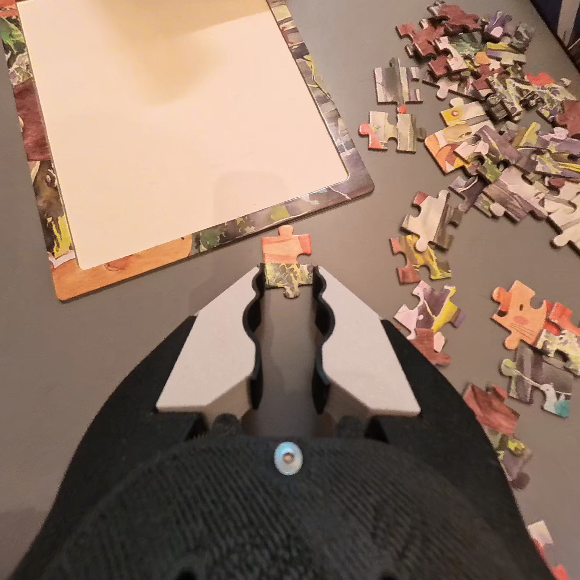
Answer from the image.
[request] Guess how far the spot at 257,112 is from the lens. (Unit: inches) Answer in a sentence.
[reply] Relative to the camera, the spot at 257,112 sits at a depth of 7.0 inches.
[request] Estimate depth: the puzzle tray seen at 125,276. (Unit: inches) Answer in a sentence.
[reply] In this image, the depth of the puzzle tray seen at 125,276 is roughly 6.1 inches.
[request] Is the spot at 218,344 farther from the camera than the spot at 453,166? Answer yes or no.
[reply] no
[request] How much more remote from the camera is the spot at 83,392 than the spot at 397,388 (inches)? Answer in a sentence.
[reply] From the viewpoint, the spot at 83,392 is farther than the spot at 397,388 by approximately 2.9 inches.
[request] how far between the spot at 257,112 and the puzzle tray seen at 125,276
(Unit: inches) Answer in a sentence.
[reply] The vector from the spot at 257,112 to the puzzle tray seen at 125,276 has a length of 5.8 inches.
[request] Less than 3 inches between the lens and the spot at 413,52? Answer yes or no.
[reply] no
